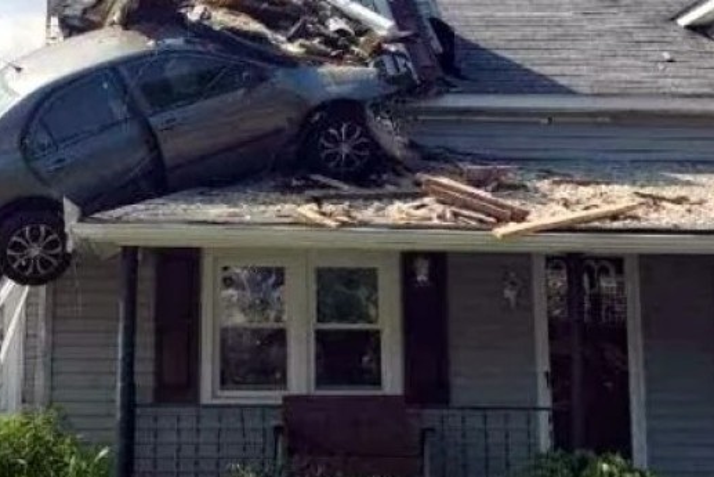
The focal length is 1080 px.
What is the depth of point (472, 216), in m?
8.234
